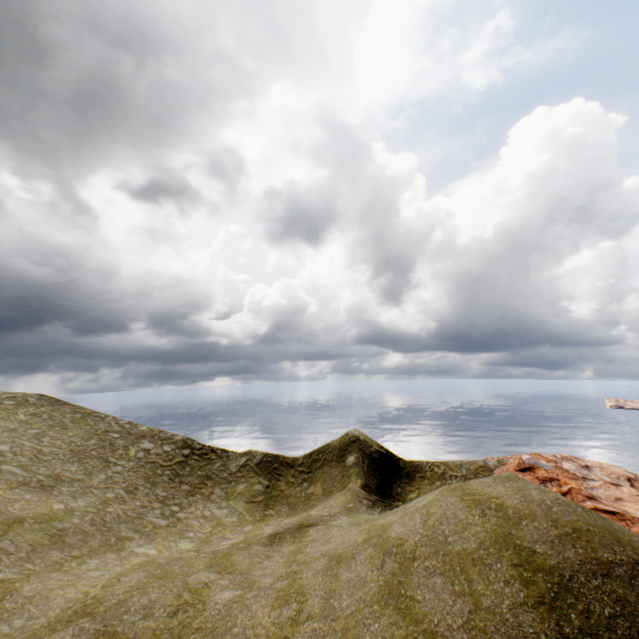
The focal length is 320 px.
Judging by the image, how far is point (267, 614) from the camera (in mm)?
9258

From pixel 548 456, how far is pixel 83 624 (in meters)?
38.4

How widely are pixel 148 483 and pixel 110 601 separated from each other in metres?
16.5

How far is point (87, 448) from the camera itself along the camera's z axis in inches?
973

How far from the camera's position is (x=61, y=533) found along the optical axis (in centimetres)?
1442

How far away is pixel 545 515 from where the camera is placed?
8891mm

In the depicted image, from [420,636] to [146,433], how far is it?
2938cm

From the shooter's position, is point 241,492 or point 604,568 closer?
point 604,568

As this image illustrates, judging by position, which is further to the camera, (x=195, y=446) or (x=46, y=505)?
(x=195, y=446)

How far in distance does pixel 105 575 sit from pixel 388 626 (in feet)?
34.3

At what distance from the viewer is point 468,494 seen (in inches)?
418

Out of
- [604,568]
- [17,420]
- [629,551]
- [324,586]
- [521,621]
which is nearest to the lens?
[521,621]

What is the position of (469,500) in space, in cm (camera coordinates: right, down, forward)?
(478, 576, 1016)

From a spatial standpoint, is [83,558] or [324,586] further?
[83,558]

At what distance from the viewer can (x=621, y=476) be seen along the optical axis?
36406 mm

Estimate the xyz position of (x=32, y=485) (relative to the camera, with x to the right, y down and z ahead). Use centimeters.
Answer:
(-1582, 916, 1761)

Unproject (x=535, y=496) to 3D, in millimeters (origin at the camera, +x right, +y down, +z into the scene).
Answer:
(6533, 5356, 9656)

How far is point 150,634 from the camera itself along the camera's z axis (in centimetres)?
841

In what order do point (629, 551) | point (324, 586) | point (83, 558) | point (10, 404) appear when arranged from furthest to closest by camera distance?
point (10, 404) → point (83, 558) → point (324, 586) → point (629, 551)

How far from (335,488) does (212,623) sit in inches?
713

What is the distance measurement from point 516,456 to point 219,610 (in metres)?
33.5

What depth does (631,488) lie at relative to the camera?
111 feet

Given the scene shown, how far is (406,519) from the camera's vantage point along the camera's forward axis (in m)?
11.1
